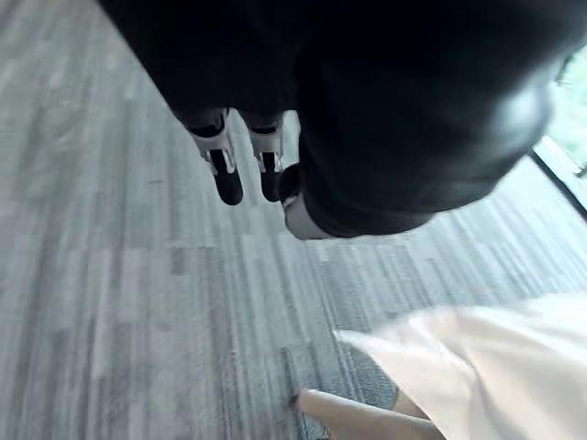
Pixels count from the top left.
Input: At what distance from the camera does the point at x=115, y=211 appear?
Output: Somewhere near 63.7 cm.
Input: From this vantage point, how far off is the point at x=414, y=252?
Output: It's roughly 95.9 cm from the lens.
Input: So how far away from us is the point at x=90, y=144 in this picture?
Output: Roughly 71.5 cm from the viewpoint.
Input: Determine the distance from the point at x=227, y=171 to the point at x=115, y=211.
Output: ~62.6 cm
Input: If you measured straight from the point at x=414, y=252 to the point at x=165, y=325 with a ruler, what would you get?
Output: roughly 78.5 cm
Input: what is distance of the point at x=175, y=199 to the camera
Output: Its depth is about 71.2 cm.
